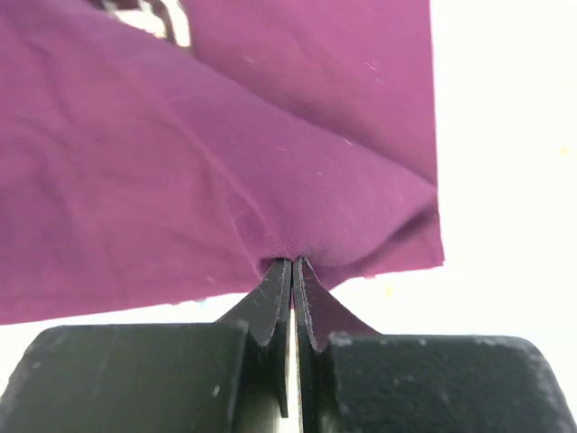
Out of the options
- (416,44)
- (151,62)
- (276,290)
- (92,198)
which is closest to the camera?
(276,290)

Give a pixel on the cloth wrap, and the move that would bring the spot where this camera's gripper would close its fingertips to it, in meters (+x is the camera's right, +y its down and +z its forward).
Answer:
(181, 162), offset (-0.097, -0.069, 0.155)

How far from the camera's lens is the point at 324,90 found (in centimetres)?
29.5

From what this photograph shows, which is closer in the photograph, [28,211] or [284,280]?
[284,280]

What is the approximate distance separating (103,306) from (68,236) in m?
0.07

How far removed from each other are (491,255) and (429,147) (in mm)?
127

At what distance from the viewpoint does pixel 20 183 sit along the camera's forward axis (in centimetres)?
30.9

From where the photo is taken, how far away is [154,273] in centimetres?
33.8

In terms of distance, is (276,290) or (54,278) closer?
(276,290)

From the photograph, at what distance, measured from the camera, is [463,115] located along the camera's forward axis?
0.31 metres

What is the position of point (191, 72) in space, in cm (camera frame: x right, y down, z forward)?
(-7.8, -11.2, 26.4)

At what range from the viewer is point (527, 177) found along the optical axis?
323 millimetres

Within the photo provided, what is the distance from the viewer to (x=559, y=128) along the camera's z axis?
0.31 m

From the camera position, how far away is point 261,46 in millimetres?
284

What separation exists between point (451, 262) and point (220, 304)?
0.756 ft

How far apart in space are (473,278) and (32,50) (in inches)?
16.84

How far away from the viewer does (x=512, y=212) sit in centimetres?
33.2

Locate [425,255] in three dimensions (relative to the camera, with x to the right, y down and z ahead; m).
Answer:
(0.123, 0.032, 0.335)
